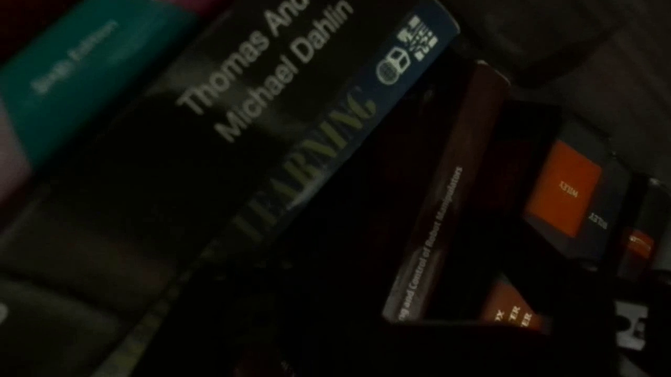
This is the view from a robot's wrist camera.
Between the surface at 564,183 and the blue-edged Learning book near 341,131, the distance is 0.113 m.
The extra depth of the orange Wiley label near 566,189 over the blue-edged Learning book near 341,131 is 0.050 m.
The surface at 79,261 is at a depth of 0.086 m.
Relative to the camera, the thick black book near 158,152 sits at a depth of 0.091 m.
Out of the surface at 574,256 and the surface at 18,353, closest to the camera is the surface at 18,353.
